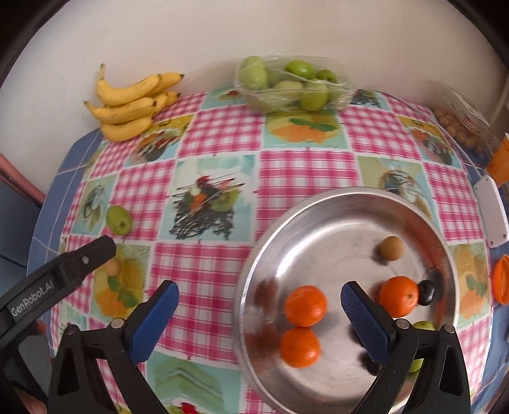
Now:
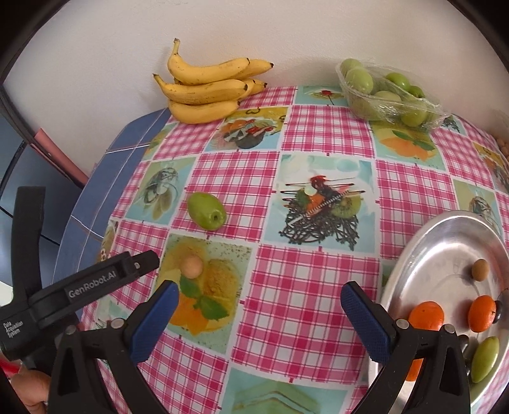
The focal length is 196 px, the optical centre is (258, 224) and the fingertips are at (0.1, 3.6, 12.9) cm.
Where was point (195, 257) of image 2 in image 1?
[112, 258]
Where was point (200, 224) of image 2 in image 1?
[114, 231]
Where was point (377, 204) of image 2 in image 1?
[255, 194]
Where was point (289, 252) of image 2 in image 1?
[176, 246]
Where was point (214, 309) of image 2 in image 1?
[130, 299]
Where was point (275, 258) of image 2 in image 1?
[166, 252]
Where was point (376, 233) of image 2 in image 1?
[251, 222]
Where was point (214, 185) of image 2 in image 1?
[128, 197]
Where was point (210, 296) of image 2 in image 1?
[127, 288]
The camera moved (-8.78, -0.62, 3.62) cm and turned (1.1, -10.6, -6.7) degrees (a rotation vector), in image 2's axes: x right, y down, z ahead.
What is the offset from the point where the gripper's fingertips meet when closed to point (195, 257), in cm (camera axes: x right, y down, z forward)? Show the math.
Match in image 1: (112, 258)
Lens distortion: too large to triangulate
Depth by eye ≈ 19.4 cm
Right of the camera ≈ -6.5 cm
Down from the camera ≈ 3.4 cm
Offset = (right, down, depth) - fingertips = (-6.5, 3.4, 19.4) - (0.1, 3.6, 12.9) = (-6.6, -0.2, 6.5) cm
Between the fingers? no
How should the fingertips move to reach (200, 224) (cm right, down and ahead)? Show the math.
Match in image 1: (114, 231)
Lens distortion: too large to triangulate
Depth by eye ≈ 20.2 cm
Right of the camera = (x - centre x) · depth / focal length = (200 - 258) · 20.2 / 196 = -6.0 cm
Down from the camera = (y - centre y) · depth / focal length = (224 - 224) · 20.2 / 196 = 0.0 cm
Offset = (right, down, depth) - fingertips = (-6.0, 0.0, 20.2) - (0.1, 3.6, 12.9) = (-6.1, -3.6, 7.3) cm
Between the fingers? no
